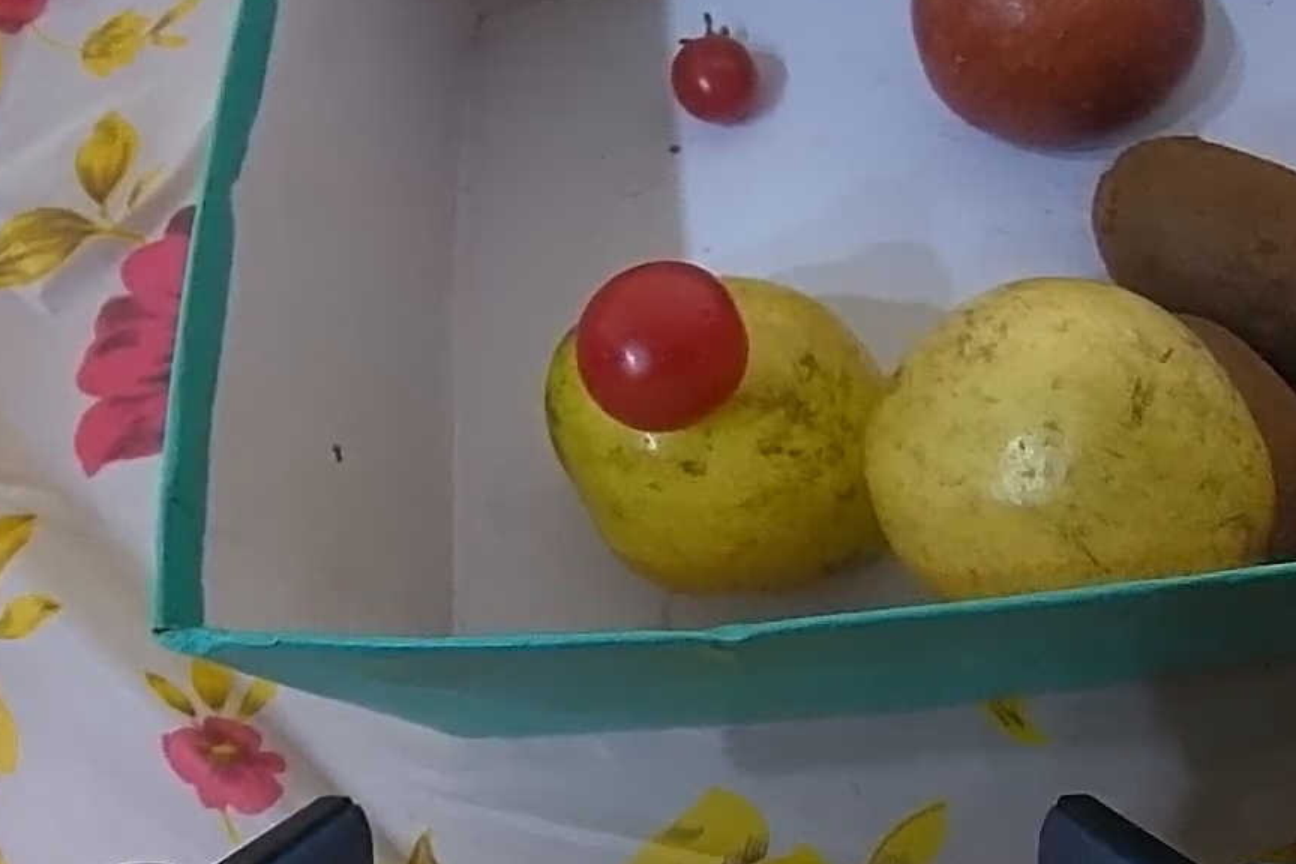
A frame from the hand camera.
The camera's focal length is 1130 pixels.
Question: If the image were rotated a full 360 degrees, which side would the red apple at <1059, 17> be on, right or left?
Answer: right

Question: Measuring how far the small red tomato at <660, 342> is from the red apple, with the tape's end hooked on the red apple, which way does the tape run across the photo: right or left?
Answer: left

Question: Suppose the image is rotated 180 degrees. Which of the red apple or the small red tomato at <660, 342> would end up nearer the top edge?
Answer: the small red tomato

